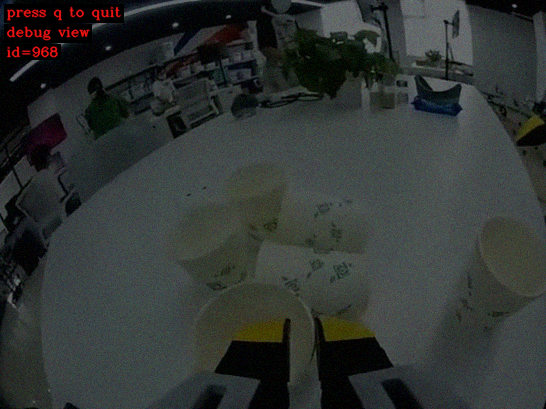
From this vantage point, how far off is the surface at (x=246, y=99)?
34.2 inches

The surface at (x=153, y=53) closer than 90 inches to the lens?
no

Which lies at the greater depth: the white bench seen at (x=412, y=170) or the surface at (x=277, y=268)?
the white bench seen at (x=412, y=170)

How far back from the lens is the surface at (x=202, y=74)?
184.2 inches

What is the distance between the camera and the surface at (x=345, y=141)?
18.5 inches

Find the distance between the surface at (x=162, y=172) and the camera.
24.0 inches

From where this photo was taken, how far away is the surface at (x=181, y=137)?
36.0 inches

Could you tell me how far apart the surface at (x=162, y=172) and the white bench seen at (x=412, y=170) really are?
25.0 inches

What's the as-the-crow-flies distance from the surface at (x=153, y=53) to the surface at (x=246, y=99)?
203.7 inches

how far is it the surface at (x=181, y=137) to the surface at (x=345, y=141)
29.1 inches

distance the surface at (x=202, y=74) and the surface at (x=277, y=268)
229.8 inches

